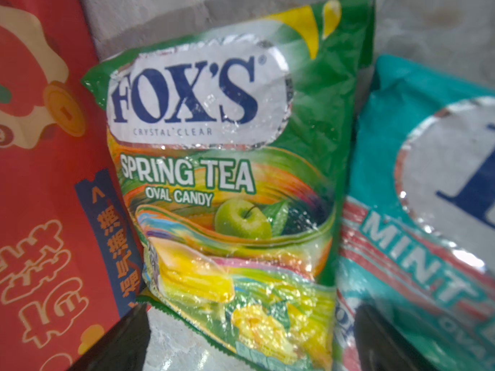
[request] Looking from the camera, on which side of the teal mint packet at column 468, row 226 would you find the green Spring Tea packet at column 231, row 188, right or left?
a) right
b) left
[reply] b
[request] To avoid crossing, the arm entering from the image's left edge should take which object, the green Spring Tea packet at column 231, row 188 or the teal mint packet at column 468, row 226?
a) the teal mint packet
b) the green Spring Tea packet
[reply] b
[request] If the paper bag at column 0, row 188 were slid sideways to the farther side edge of the photo, which edge would it reach, left or right?
a) right
b) left
[reply] a
[request] If the camera panned right, would the paper bag at column 0, row 188's distance from the centre of the view grow?
a) no
b) yes
[reply] b
